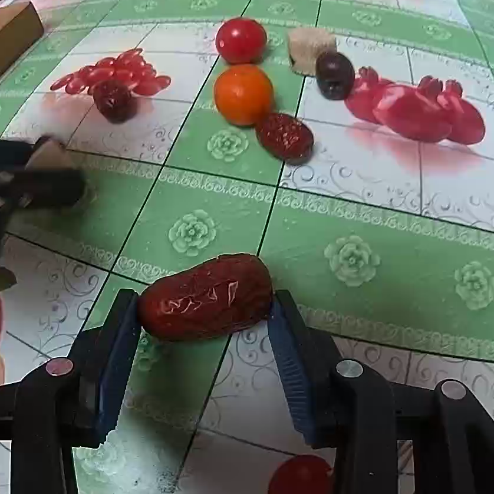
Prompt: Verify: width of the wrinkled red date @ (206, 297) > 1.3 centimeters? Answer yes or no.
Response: yes

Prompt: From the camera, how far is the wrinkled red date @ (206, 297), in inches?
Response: roughly 4 inches

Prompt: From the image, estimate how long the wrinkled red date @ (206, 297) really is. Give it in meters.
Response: roughly 0.04 meters

